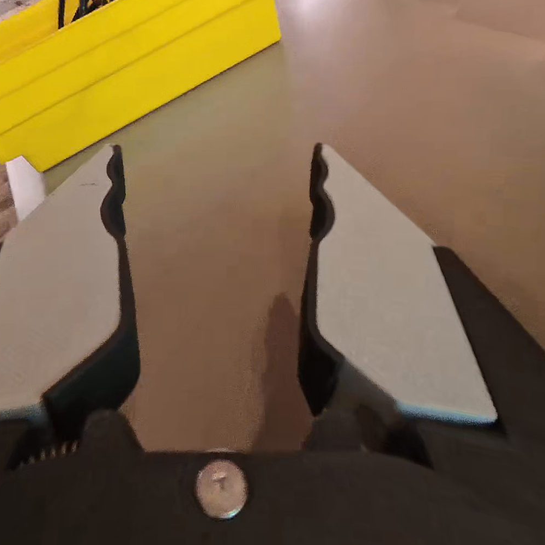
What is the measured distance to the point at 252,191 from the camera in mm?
269

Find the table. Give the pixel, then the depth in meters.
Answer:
[460,116], 0.256 meters

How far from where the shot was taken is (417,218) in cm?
22.0

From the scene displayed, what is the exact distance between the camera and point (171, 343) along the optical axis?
21.8 centimetres

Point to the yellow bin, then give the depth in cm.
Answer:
[126, 54], 33.0 cm

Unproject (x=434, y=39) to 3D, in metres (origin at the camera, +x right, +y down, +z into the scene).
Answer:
(0.119, -0.178, 0.315)

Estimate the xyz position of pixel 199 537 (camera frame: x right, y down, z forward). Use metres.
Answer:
(-0.008, 0.026, 0.052)

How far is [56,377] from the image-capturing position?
66 millimetres

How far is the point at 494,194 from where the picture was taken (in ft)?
0.71

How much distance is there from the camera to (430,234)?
21.3 cm

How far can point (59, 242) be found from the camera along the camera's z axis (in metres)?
0.09

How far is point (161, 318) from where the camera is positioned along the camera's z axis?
8.98 inches
